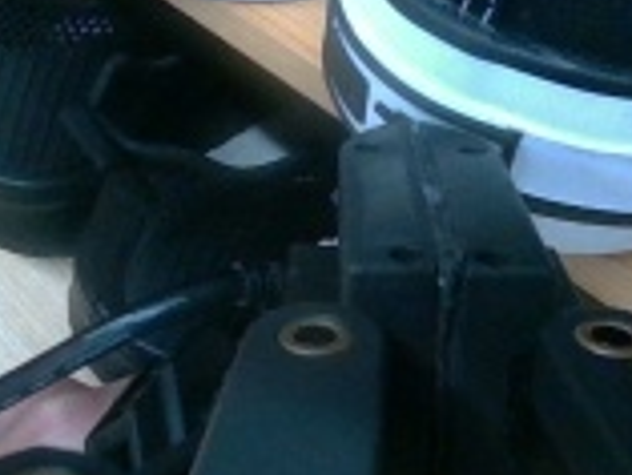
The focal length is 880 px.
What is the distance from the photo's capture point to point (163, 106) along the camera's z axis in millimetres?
235

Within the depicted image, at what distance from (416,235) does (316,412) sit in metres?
0.024

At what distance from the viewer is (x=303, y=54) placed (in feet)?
0.467

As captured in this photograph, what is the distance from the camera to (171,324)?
0.179 metres

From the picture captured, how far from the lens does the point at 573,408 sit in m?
0.068

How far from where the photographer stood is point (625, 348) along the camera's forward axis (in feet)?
0.241

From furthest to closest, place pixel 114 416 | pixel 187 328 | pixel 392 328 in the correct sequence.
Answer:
1. pixel 114 416
2. pixel 187 328
3. pixel 392 328

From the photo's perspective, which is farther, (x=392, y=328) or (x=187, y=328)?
(x=187, y=328)

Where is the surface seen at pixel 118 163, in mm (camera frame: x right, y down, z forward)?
(-45, -17, 200)

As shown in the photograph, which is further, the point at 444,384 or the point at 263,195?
the point at 263,195

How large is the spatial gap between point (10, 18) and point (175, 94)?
5.8cm

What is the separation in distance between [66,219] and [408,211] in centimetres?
23.4

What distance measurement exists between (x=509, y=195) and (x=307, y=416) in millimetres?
35

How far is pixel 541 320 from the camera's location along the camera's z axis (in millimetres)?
80

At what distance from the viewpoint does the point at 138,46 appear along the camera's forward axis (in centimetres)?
27.3

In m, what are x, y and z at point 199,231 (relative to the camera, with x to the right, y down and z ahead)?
(-0.029, -0.002, 0.222)

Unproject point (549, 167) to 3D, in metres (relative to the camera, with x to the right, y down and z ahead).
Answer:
(0.030, -0.009, 0.111)

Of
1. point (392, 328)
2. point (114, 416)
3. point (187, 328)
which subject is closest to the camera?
point (392, 328)

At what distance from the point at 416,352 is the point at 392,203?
0.015 metres

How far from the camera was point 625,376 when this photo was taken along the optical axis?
70 millimetres

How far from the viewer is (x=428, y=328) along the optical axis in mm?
81

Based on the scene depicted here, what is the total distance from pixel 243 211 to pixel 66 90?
9.3cm
